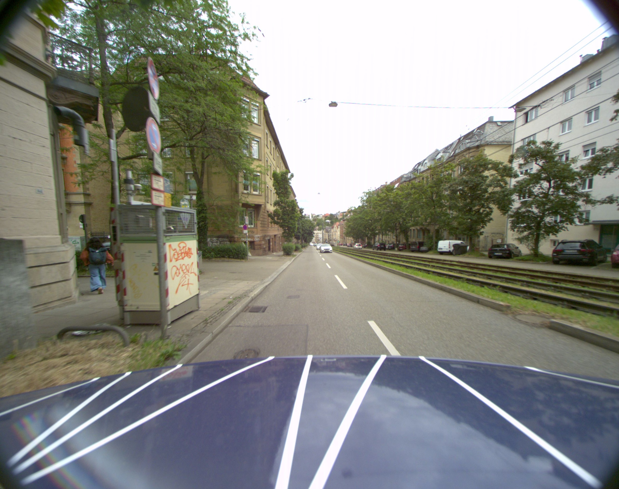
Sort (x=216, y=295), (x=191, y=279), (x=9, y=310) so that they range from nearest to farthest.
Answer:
1. (x=9, y=310)
2. (x=191, y=279)
3. (x=216, y=295)

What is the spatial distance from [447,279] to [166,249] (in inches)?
369

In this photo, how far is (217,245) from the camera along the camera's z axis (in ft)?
68.8

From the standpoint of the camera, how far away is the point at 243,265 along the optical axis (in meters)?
15.1

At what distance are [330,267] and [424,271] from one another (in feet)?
19.8

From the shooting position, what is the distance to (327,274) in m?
12.1

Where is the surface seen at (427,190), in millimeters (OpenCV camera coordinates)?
(15114, -7300, 28108)

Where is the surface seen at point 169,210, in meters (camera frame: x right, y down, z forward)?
(-5.83, -1.51, 9.00)

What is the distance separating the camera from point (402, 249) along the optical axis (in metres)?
41.4

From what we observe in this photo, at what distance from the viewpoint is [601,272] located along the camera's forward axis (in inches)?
481

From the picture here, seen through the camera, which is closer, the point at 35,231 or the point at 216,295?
the point at 35,231

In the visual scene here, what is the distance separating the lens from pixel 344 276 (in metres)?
11.5

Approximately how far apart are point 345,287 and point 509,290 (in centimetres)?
545

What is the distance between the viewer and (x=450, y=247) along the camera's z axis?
26.9 metres

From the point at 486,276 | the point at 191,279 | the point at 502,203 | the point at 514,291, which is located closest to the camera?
the point at 191,279

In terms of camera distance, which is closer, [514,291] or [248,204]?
[514,291]

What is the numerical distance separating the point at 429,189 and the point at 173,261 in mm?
31162

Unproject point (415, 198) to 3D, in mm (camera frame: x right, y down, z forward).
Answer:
(15508, -7158, 32053)

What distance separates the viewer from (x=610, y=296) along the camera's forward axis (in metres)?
6.13

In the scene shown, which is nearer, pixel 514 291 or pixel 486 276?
pixel 514 291

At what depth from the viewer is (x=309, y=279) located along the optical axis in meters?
9.97

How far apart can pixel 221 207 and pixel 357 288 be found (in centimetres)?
1509

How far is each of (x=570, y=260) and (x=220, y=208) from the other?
25.5 m
